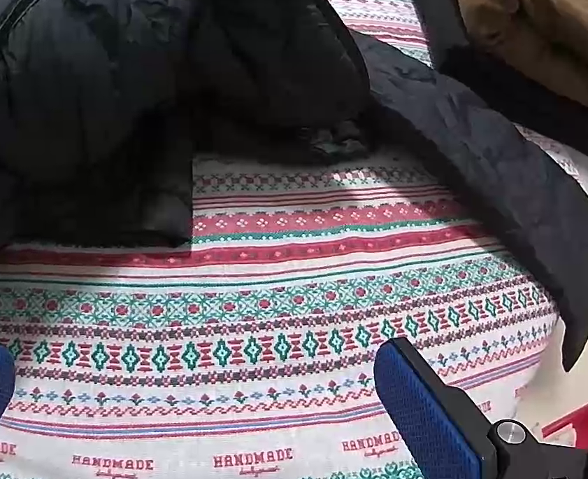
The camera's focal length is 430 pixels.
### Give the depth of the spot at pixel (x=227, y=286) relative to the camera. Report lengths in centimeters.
24.7 centimeters or so.

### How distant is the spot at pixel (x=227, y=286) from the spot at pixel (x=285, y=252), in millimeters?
approx 43 millimeters

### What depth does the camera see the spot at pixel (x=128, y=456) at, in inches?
7.0 inches, roughly.

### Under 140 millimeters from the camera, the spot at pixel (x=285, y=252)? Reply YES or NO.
NO

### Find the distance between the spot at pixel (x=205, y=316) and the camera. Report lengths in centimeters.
Looks like 23.4 centimeters.

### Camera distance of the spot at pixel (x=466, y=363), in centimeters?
Looks like 24.8 centimeters.

